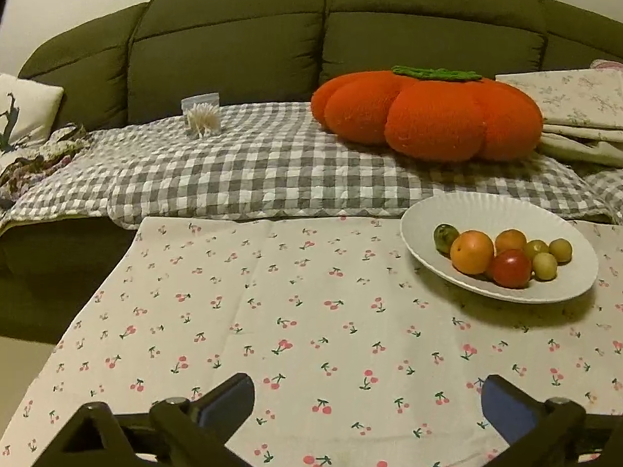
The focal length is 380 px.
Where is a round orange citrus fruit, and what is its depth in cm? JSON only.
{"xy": [472, 249], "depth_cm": 33.5}
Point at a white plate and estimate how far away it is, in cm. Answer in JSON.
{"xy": [469, 210], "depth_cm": 44.0}
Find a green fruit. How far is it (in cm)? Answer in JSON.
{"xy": [447, 233], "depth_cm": 36.0}
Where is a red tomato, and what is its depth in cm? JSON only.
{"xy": [512, 268], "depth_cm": 32.7}
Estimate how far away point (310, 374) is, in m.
0.278
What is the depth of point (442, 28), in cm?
78.2
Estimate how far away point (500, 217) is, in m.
0.434
